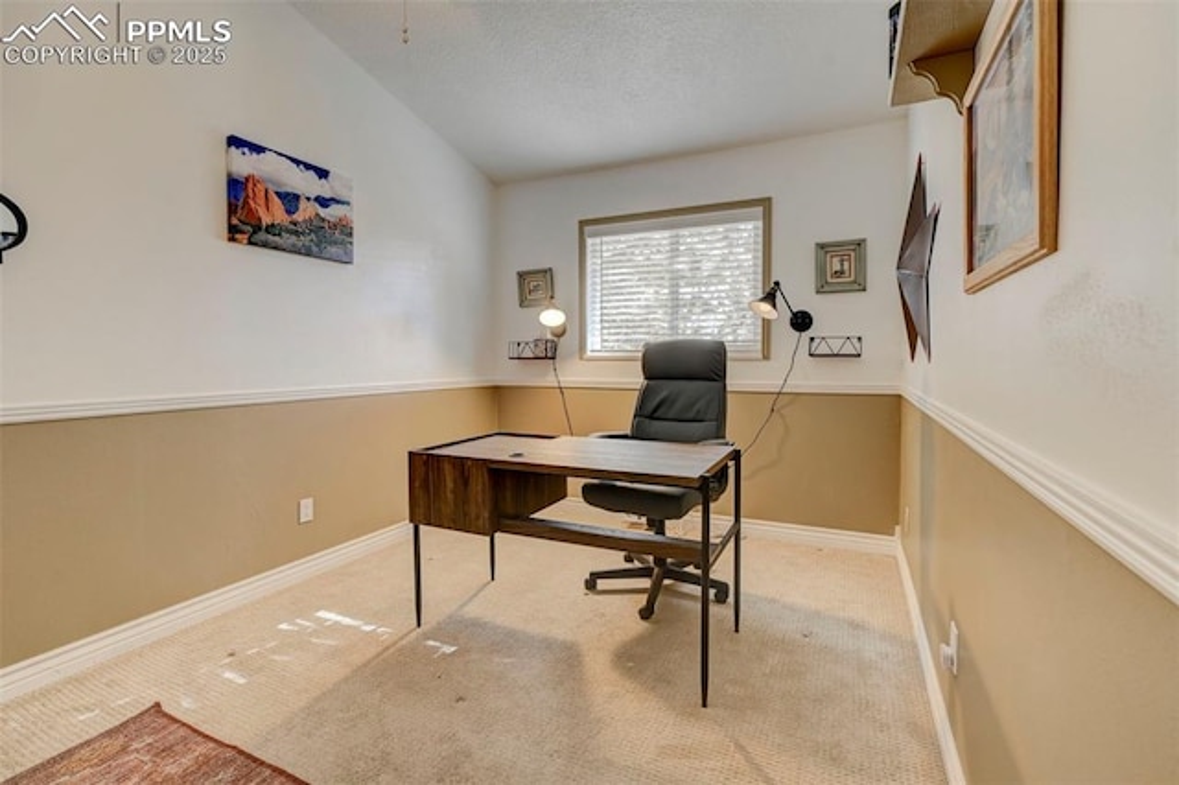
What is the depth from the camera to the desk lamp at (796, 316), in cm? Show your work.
Edge pixels: (765, 291), (806, 332)
True size across the line of sight ≈ 33.1 cm
Size in pixels = √((806 − 765)² + (332 − 291)²) = 58 px
Focal length ≈ 550 px
Depth = focal length × true size ÷ size in pixels = 550 × 33.1 ÷ 58 = 313.9 cm
